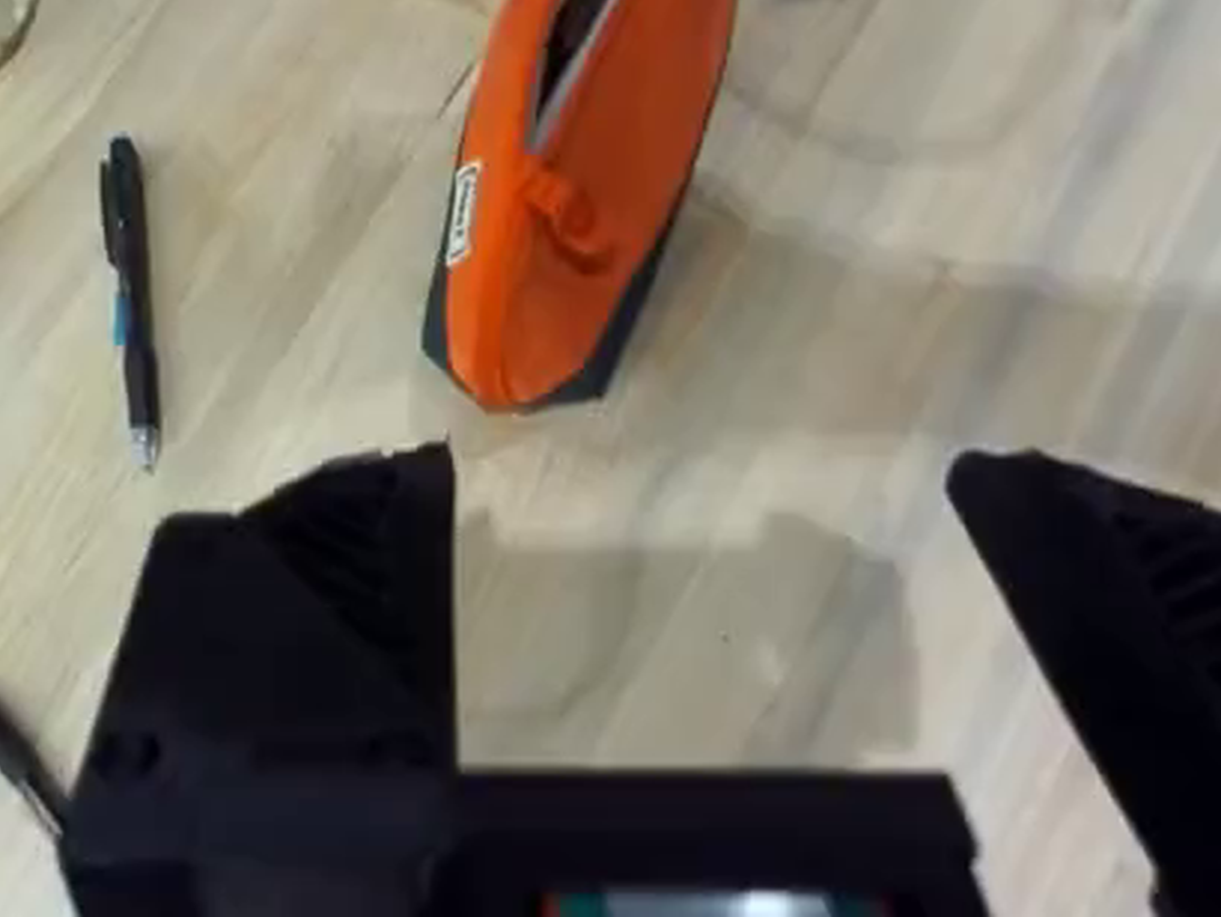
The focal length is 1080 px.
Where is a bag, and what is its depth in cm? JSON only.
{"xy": [591, 129], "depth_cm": 35.8}
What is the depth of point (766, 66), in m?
0.453
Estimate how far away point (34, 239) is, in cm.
46.2
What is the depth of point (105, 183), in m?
0.455
